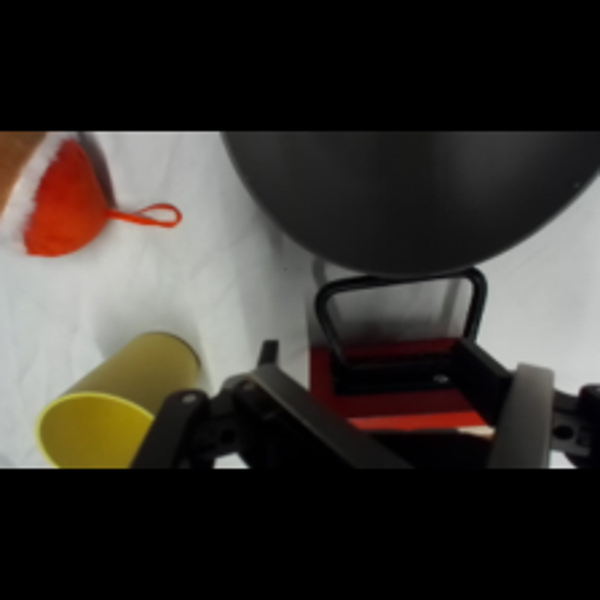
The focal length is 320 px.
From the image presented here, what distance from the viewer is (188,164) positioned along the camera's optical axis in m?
0.203

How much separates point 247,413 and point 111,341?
20.3 cm

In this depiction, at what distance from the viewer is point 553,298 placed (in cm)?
23.6

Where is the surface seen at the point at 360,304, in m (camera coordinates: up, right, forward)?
(0.000, 0.044, 0.239)

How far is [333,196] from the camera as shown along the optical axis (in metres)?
0.190

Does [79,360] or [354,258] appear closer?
[354,258]

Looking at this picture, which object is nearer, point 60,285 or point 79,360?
point 60,285

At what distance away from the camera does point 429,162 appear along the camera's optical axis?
0.192 m

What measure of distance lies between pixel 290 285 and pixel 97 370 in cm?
13.4

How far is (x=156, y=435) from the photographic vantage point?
8.5 cm

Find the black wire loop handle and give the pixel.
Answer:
[400,304]

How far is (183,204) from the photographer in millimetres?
213

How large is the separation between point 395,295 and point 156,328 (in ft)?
0.597

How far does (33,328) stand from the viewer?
0.252 meters

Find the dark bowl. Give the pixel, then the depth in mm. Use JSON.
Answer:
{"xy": [416, 194], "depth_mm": 196}

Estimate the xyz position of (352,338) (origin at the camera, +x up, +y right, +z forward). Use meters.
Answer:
(-0.027, 0.039, 0.251)

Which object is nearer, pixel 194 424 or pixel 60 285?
pixel 194 424

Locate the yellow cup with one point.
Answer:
(121, 403)

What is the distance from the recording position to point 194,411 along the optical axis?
0.310ft

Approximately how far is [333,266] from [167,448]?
16.9 cm
